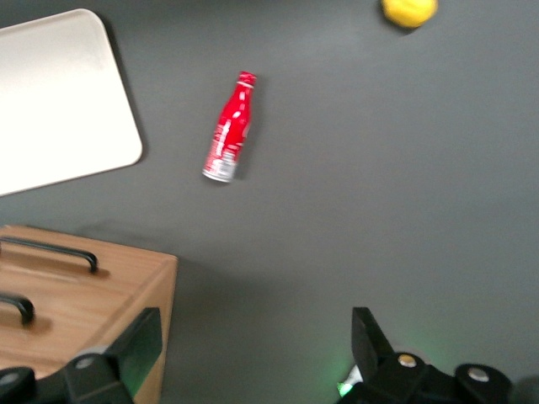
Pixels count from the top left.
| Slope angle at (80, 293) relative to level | 90° |
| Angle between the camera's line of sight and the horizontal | 77° |
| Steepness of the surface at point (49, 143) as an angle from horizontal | 0° |
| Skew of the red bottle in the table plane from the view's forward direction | 17° |
